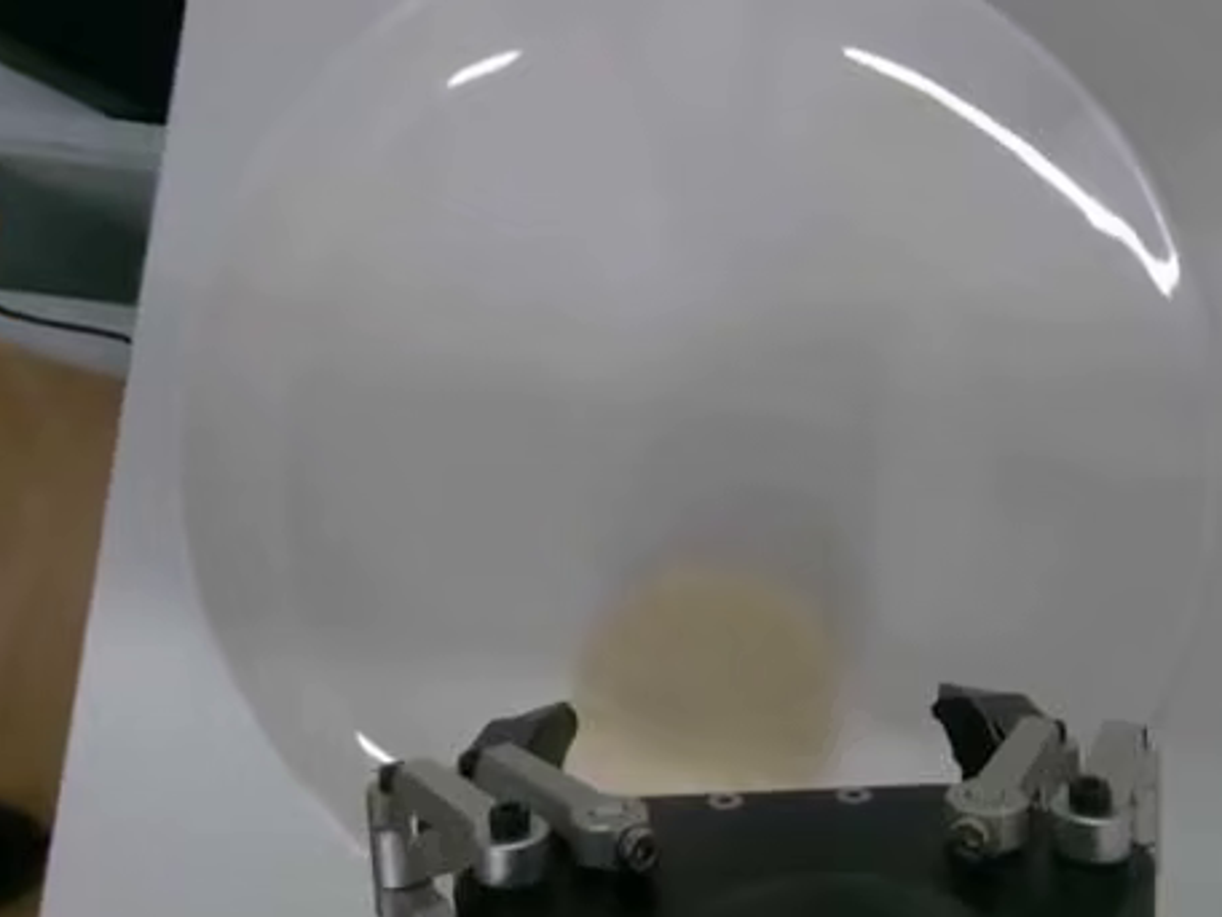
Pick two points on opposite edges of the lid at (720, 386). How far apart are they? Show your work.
Real span ≈ 31.7 cm
Endpoints: (187, 432), (1213, 345)
Apparent span = √((1213 - 187)² + (432 - 345)²) = 1030 px
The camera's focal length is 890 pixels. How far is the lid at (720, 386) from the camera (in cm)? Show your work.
Depth = focal length · real span / apparent span = 890 · 31.7 / 1030 = 27.4 cm
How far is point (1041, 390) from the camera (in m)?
0.284
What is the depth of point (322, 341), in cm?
27.0
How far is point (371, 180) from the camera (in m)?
0.269
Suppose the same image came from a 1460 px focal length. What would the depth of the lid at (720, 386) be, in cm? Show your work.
Depth = focal length · real span / apparent span = 1460 · 31.7 / 1030 = 44.9 cm
